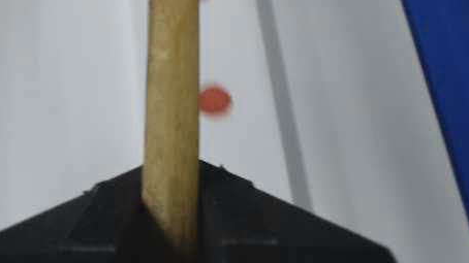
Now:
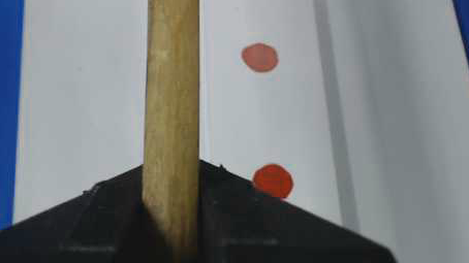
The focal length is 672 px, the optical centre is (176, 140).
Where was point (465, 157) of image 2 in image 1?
[400, 77]
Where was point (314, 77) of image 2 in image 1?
[252, 10]
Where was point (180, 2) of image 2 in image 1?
moved
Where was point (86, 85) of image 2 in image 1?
[35, 32]
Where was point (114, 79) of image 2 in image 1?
[62, 26]
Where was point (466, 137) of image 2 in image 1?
[400, 59]
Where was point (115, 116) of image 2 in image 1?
[64, 59]
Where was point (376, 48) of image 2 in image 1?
out of view
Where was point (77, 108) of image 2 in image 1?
[28, 54]
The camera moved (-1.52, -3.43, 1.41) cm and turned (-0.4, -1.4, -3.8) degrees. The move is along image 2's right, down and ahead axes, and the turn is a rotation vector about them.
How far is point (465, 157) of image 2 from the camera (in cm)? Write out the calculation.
Match in image 1: (400, 77)
Lens distortion: small
With the camera's turn undone = (400, 77) rotated by (0.4, 1.4, 3.8) degrees = (422, 87)
Shift in y = 87 - 157 = -70 px
Pixels from centre = 87 - 140 = -53 px
Depth = (focal length * move down - pixels from centre * move ahead) / shift = (672 * (-3.43) - (-53) * 1.41) / (-70) = (-2304.96 - (-74.73)) / (-70) = -2230.23 / (-70) = 31.9 cm
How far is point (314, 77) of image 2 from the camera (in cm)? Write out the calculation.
Match in image 1: (252, 10)
Lens distortion: small
With the camera's turn undone = (252, 10) rotated by (0.4, 1.4, 3.8) degrees = (277, 11)
Shift in y = 11 - 77 = -66 px
Pixels from centre = 11 - 140 = -129 px
Depth = (focal length * move down - pixels from centre * move ahead) / shift = (672 * (-3.43) - (-129) * 1.41) / (-66) = (-2304.96 - (-181.89)) / (-66) = -2123.07 / (-66) = 32.2 cm
